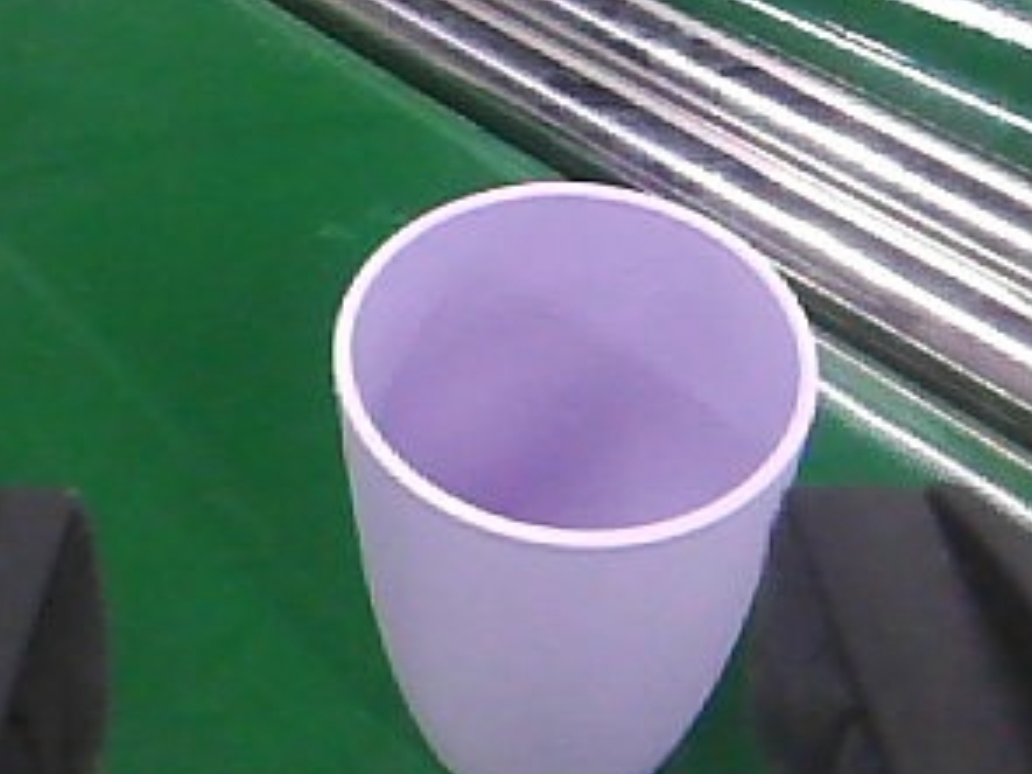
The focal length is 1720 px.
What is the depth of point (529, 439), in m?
0.338
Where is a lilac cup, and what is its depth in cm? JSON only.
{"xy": [571, 362], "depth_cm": 32.8}
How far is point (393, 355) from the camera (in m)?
0.306
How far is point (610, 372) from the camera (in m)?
0.328
